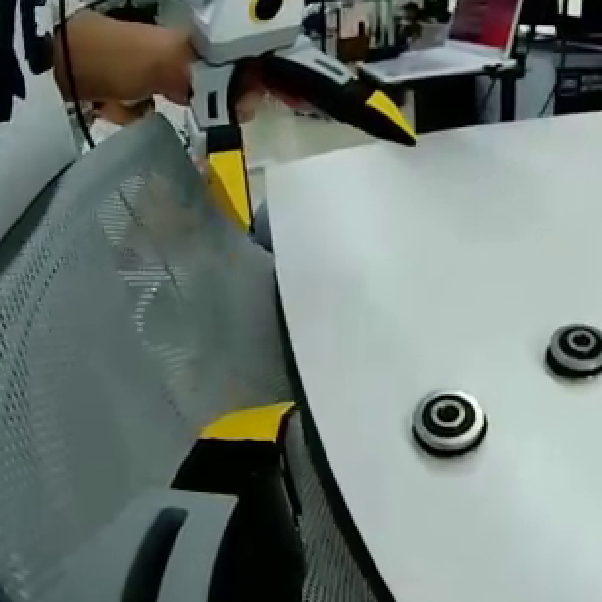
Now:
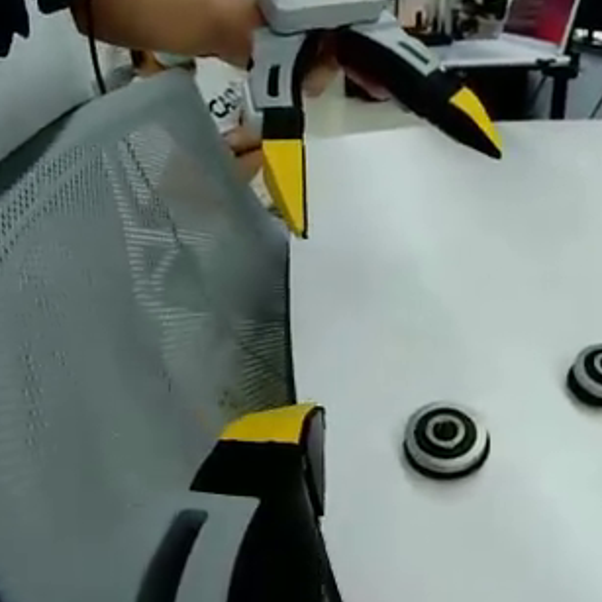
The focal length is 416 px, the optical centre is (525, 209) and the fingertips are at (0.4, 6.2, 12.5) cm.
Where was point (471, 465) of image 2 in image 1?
[472, 442]
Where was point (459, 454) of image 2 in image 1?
[461, 433]
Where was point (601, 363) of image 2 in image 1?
[573, 340]
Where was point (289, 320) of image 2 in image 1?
[285, 334]
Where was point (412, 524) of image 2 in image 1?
[427, 499]
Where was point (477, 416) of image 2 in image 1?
[473, 399]
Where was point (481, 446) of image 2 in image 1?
[480, 424]
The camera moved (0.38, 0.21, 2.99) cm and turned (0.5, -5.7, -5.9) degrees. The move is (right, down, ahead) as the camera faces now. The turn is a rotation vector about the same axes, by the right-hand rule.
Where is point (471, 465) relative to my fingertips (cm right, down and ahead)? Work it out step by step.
In image 1: (472, 442)
Lens distortion: too large to triangulate
Depth by eye ≈ 17.3 cm
Right of the camera ≈ -2.6 cm
Down from the camera ≈ 12.4 cm
Offset = (right, down, depth) − fingertips = (-2.6, 12.4, 17.3) − (0.4, 6.2, 12.5) = (-3.0, 6.2, 4.8) cm
Between the fingers? no
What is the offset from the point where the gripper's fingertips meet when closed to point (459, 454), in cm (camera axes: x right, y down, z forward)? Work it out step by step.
In image 1: (461, 433)
Lens distortion: too large to triangulate
Depth by eye ≈ 17.4 cm
Right of the camera ≈ -3.2 cm
Down from the camera ≈ 11.8 cm
Offset = (right, down, depth) − fingertips = (-3.2, 11.8, 17.4) − (0.4, 6.2, 12.5) = (-3.6, 5.6, 4.9) cm
Between the fingers? no
